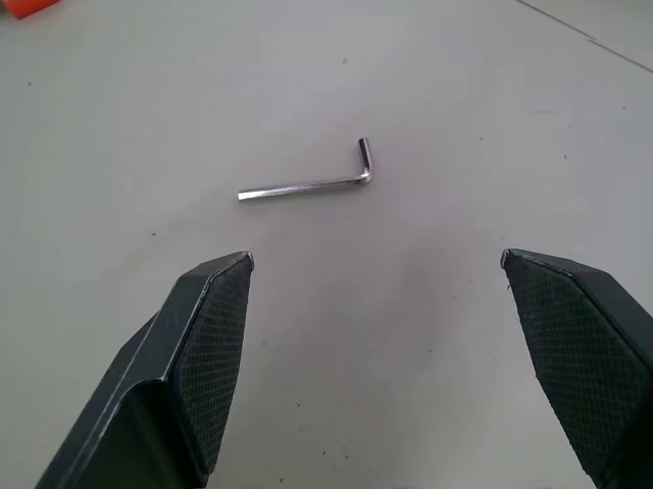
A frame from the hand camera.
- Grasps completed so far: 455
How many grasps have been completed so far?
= So far, 455 grasps have been completed.
- Judging from the image, how far is the loose hex key at x=307, y=187 from the spot at x=188, y=317? I need it in millimeters. Number only.
= 130
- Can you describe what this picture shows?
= A small L-shaped metal hex key lies on a pale, speckled surface between two dark gripper fingers, with a bit of something orange-red at the top left corner.
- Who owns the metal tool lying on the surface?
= I can't tell from the photo who owns it.
- Okay, the loose hex key at x=307, y=187 versus the spot at x=231, y=302: which one's closer to the camera?
= spot at x=231, y=302
- need distance the spot at x=231, y=302 to the spot at x=365, y=134
I need it in millimeters. Number only.
= 148
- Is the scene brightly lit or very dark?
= Fairly bright, with soft light.
